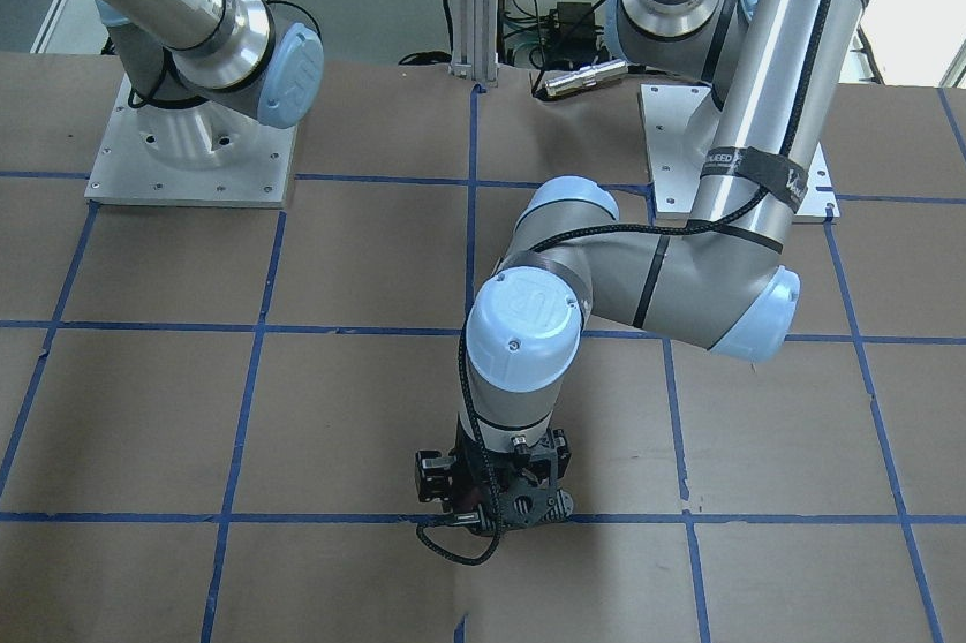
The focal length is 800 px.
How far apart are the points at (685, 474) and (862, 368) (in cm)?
27.5
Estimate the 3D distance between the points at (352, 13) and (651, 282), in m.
2.076
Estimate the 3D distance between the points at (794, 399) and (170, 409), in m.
0.719
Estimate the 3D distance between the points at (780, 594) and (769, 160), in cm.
45.9
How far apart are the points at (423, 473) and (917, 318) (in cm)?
67.5
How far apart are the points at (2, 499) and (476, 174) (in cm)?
68.2
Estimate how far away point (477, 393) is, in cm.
58.6
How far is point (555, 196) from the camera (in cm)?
62.5
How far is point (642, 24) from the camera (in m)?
0.934
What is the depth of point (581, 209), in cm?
62.0
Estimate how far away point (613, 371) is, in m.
0.953
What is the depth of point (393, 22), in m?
2.292
